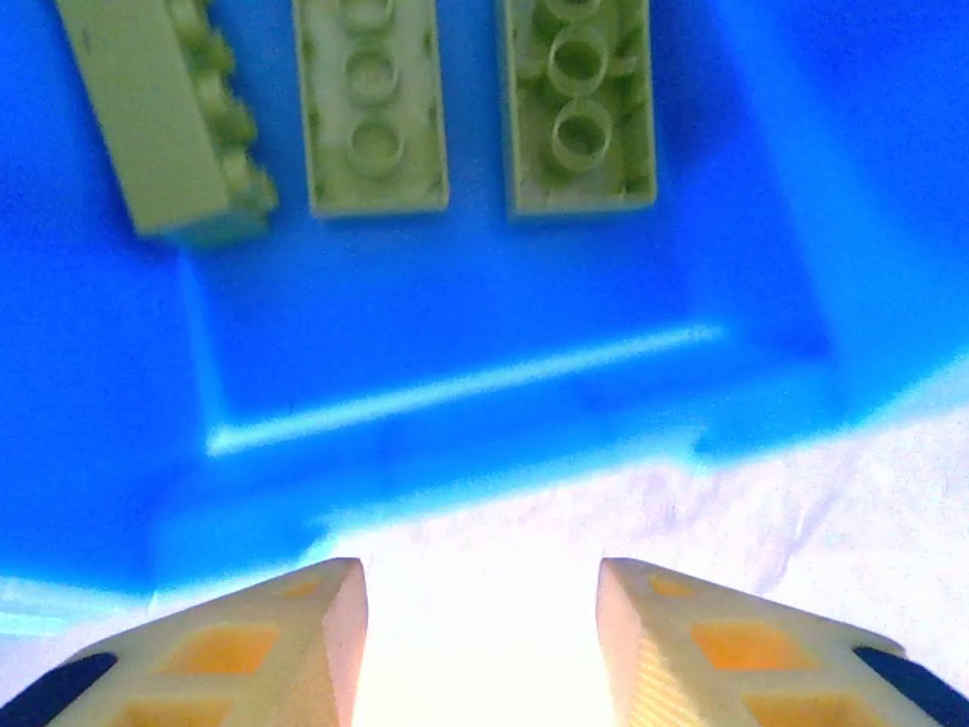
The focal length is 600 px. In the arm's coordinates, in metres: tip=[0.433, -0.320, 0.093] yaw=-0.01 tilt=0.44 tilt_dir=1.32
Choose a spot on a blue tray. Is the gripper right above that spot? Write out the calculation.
Blue tray: at (209, 409)
Spot straight below the gripper: (450, 490)
Gap right in the image ≈ -0.060 m
Gap up in the image ≈ 0.022 m
Image right, in the arm's axes = (cos(yaw), sin(yaw)) = (cos(-0.01), sin(-0.01)) = (1.000, -0.010)
Image up, in the arm's axes = (-sin(yaw), cos(yaw)) = (0.010, 1.000)
Move = gap right * image right + gap up * image up = -0.060 * (1.000, -0.010) + 0.022 * (0.010, 1.000) = (-0.060, 0.023) m
Goal = tip + move = (0.433, -0.320) + (-0.060, 0.023) = (0.373, -0.297) m
Distance to move = sqrt((-0.060)^2 + 0.023^2) = 0.064 m
Lined up (within 0.02 m)? 0.064 >= 0.02, so no
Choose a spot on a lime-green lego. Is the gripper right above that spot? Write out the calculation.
Lime-green lego: at (368, 52)
Spot straight below the gripper: (450, 490)
Gap right in the image ≈ -0.019 m
Gap up in the image ≈ 0.106 m
Image right, in the arm's axes = (cos(yaw), sin(yaw)) = (cos(-0.01), sin(-0.01)) = (1.000, -0.010)
Image up, in the arm's axes = (-sin(yaw), cos(yaw)) = (0.010, 1.000)
Move = gap right * image right + gap up * image up = -0.019 * (1.000, -0.010) + 0.106 * (0.010, 1.000) = (-0.018, 0.106) m
Goal = tip + move = (0.433, -0.320) + (-0.018, 0.106) = (0.415, -0.214) m
Distance to move = sqrt((-0.018)^2 + 0.106^2) = 0.108 m
Lined up (within 0.02 m)? 0.108 >= 0.02, so no
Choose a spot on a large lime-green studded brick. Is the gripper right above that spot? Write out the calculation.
Large lime-green studded brick: at (153, 61)
Spot straight below the gripper: (450, 490)
Gap right in the image ≈ -0.060 m
Gap up in the image ≈ 0.094 m
Image right, in the arm's axes = (cos(yaw), sin(yaw)) = (cos(-0.01), sin(-0.01)) = (1.000, -0.010)
Image up, in the arm's axes = (-sin(yaw), cos(yaw)) = (0.010, 1.000)
Move = gap right * image right + gap up * image up = -0.060 * (1.000, -0.010) + 0.094 * (0.010, 1.000) = (-0.059, 0.095) m
Goal = tip + move = (0.433, -0.320) + (-0.059, 0.095) = (0.374, -0.225) m
Distance to move = sqrt((-0.059)^2 + 0.095^2) = 0.112 m
Lined up (within 0.02 m)? 0.112 >= 0.02, so no
